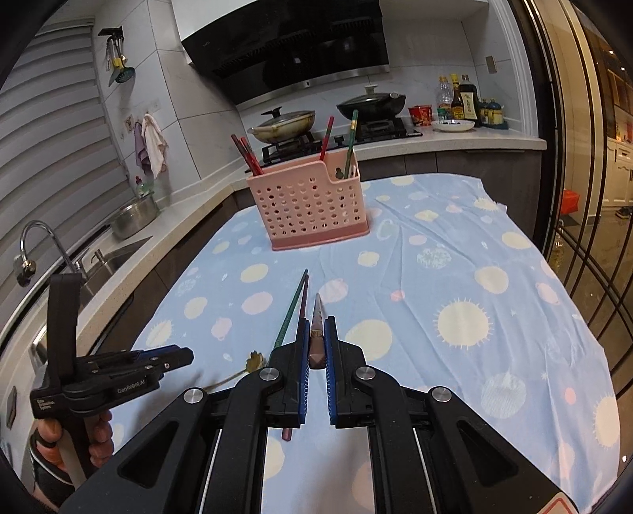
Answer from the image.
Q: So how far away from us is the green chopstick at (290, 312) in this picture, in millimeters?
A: 318 millimeters.
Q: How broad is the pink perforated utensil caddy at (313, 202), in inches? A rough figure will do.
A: 7 inches.
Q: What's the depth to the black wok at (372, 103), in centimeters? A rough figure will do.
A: 81 centimeters.
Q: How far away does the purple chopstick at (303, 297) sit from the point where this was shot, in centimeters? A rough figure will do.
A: 34 centimeters.
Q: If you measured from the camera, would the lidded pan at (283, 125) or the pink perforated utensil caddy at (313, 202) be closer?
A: The pink perforated utensil caddy.
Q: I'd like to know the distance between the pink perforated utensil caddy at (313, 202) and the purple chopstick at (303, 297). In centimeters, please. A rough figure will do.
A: 16 centimeters.
